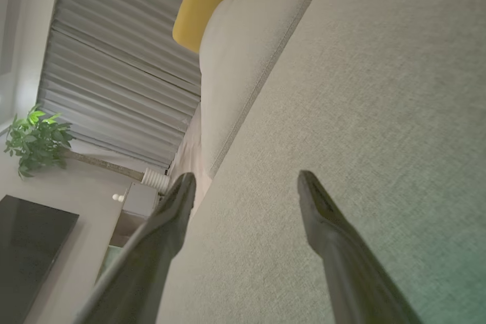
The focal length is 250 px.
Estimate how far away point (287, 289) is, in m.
0.18
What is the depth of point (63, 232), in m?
2.45
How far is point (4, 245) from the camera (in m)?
2.09
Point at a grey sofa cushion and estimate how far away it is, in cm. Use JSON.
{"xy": [412, 105], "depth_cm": 14.1}
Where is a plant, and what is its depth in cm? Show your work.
Position in the image: (38, 138)
Endpoints: (6, 148), (68, 132)
Size in the image = sqrt((68 - 6)**2 + (148 - 132)**2) = 64 px
Actual size ~ 69.8 cm
Distance = focal length * actual size / size in the image = 250 * 69.8 / 64 = 272.7 cm
